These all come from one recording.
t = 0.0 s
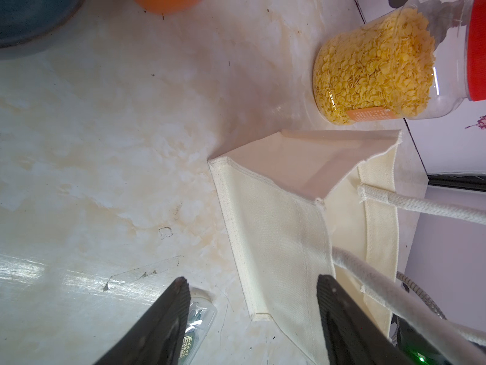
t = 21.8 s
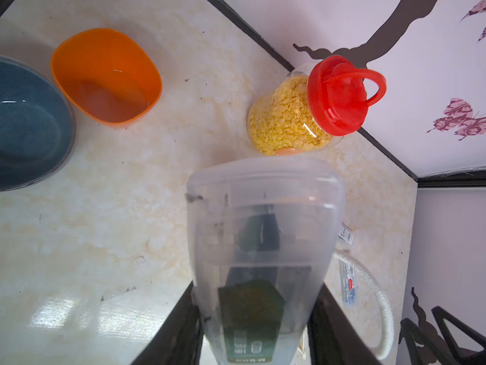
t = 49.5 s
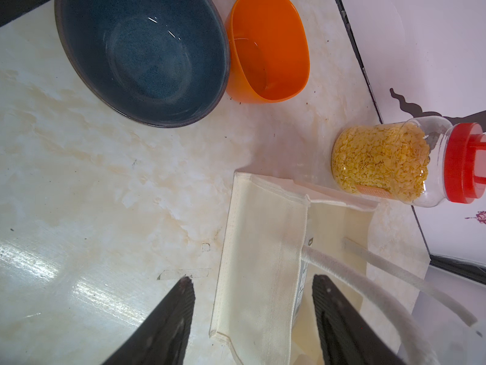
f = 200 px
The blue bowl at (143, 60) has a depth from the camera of 23 cm.
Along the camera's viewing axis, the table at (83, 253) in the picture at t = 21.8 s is 31 cm out.
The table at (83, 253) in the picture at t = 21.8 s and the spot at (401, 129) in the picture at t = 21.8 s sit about 81 cm from each other.
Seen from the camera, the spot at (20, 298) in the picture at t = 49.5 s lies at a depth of 21 cm.
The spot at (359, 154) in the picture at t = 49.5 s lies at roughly 36 cm from the camera.
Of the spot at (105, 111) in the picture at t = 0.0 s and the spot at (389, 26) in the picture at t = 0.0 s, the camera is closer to the spot at (105, 111) in the picture at t = 0.0 s.
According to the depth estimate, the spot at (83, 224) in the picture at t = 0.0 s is 18 cm from the camera.
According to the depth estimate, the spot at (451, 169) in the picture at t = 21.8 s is 68 cm from the camera.
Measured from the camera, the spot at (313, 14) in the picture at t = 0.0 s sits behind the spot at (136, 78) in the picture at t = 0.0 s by 12 cm.
